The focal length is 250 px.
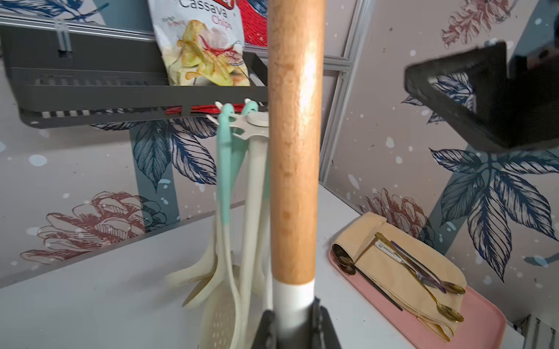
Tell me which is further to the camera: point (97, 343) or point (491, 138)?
point (97, 343)

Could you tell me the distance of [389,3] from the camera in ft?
2.33

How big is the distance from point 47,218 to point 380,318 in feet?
2.38

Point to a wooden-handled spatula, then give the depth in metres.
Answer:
(293, 116), 0.071 metres

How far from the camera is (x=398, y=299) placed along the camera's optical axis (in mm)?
566

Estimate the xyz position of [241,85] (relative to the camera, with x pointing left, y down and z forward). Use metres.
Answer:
(0.068, -0.153, 0.462)

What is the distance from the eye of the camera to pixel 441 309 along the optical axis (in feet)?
1.82

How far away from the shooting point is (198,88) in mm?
415

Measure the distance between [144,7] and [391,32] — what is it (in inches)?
25.31

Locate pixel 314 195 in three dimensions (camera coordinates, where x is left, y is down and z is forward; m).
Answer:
(-0.011, 0.006, 0.077)

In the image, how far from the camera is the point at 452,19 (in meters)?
0.60

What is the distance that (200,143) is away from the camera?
67.7cm

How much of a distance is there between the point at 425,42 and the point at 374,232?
52.5cm

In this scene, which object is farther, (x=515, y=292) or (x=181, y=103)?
(x=515, y=292)

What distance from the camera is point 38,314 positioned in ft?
1.47

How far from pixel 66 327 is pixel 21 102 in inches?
13.93

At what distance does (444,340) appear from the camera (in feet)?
1.64

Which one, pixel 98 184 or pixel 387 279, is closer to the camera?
pixel 98 184
